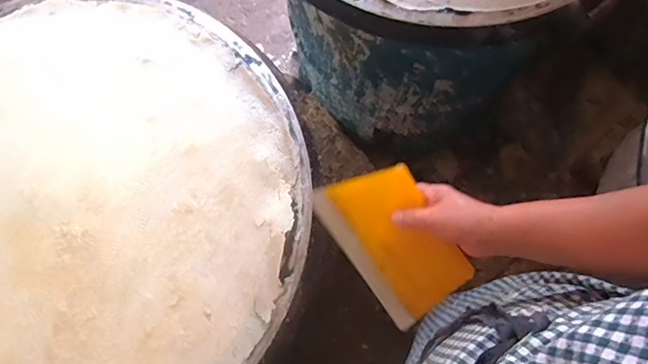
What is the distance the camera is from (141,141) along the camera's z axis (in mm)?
599

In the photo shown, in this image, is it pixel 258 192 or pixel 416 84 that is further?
pixel 416 84

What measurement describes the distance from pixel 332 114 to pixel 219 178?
2.233 feet

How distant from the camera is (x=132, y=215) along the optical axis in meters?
0.571

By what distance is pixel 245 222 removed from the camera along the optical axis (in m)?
0.570

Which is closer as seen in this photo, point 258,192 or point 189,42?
point 258,192

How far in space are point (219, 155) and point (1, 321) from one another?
321mm

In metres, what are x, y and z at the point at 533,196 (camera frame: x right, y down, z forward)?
(0.611, 0.041, 1.326)

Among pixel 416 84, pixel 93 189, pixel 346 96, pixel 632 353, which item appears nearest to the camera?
pixel 632 353

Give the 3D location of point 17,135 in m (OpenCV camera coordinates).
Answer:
(-0.400, -0.061, 0.601)

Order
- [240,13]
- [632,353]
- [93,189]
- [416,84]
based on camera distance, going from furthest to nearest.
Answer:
[240,13], [416,84], [93,189], [632,353]

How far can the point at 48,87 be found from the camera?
618mm

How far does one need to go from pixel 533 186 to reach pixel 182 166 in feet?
3.567

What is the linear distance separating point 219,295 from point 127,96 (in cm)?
29.4

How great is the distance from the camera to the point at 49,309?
0.544 meters

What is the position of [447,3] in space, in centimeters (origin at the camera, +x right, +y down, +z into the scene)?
(16.9, -24.5, 62.5)

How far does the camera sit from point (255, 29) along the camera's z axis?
150.2 cm

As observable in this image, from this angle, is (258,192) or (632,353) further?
(258,192)

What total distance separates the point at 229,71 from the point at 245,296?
0.300 meters

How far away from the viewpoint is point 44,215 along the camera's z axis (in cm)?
56.6

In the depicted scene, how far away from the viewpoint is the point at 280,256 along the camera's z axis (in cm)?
54.7

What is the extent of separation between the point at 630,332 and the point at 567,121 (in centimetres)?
130.5

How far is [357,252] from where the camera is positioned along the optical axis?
22.15 inches
